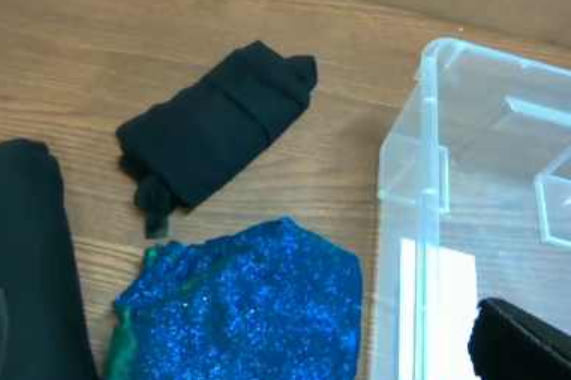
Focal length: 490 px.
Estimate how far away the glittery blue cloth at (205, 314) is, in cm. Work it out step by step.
Actual span ≈ 17.8 cm
Edges: (117, 314), (360, 314)
Apparent span = 360 - 117 = 243 px
Depth = focal length × actual span / apparent span = 490 × 17.8 / 243 = 35.9 cm
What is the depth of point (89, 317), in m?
0.380
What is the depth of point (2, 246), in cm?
34.4
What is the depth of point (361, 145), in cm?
50.7
